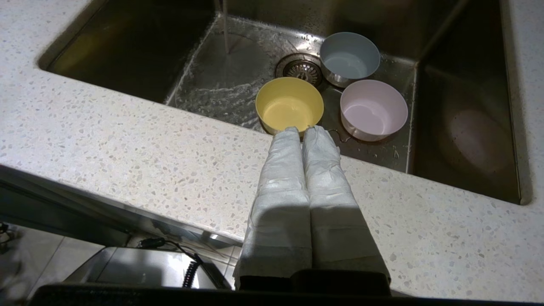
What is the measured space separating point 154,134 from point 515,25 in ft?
1.461

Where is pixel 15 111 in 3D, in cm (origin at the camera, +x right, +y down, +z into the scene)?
(-23.8, -3.9, 25.0)

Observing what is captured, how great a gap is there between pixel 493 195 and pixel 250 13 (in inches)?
21.95

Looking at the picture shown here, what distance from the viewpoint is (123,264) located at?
2.376ft

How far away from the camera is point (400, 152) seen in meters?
0.490

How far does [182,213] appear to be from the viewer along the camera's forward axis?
219 millimetres

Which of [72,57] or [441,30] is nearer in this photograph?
[72,57]

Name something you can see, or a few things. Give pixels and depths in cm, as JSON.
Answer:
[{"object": "white speckled stone counter", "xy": [128, 140], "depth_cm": 24.2}]

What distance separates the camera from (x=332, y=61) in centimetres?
57.6

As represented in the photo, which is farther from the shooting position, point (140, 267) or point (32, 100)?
point (140, 267)

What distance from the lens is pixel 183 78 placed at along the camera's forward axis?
551 mm

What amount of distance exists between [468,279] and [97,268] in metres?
0.821

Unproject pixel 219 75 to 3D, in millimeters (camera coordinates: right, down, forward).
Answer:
(-108, -159, 558)

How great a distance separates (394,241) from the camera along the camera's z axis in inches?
8.50

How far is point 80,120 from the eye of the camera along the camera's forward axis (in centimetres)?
24.9

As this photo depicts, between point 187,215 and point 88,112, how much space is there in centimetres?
13.9

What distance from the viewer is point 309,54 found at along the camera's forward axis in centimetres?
58.4

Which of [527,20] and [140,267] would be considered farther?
[140,267]
